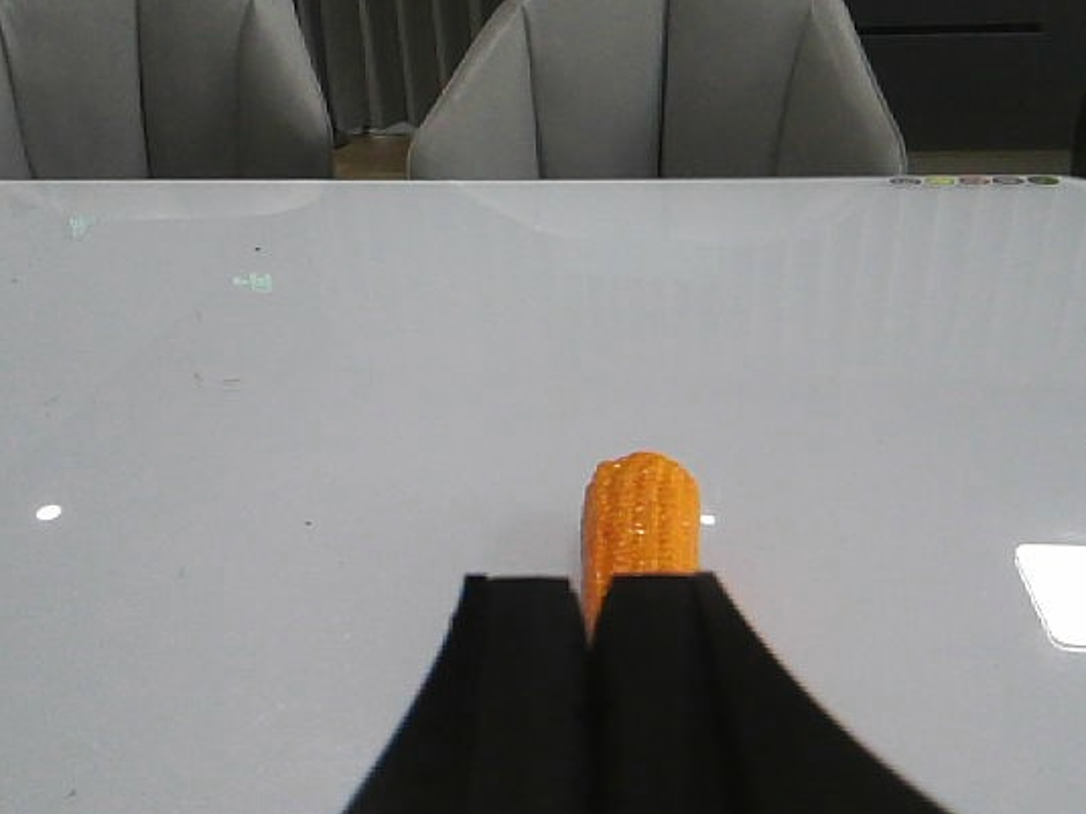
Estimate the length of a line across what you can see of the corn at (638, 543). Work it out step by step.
True span ≈ 4.3 cm
Endpoints: (581, 543), (699, 543)
Apparent span = 699 - 581 = 118 px
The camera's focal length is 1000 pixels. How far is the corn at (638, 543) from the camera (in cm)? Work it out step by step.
Distance = focal length · true span / apparent span = 1000 · 4.3 / 118 = 36.4 cm
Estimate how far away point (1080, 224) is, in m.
0.756
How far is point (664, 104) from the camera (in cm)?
102.3
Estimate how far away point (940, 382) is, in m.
0.540
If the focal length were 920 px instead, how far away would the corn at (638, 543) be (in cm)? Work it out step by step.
Distance = focal length · true span / apparent span = 920 · 4.3 / 118 = 33.5 cm
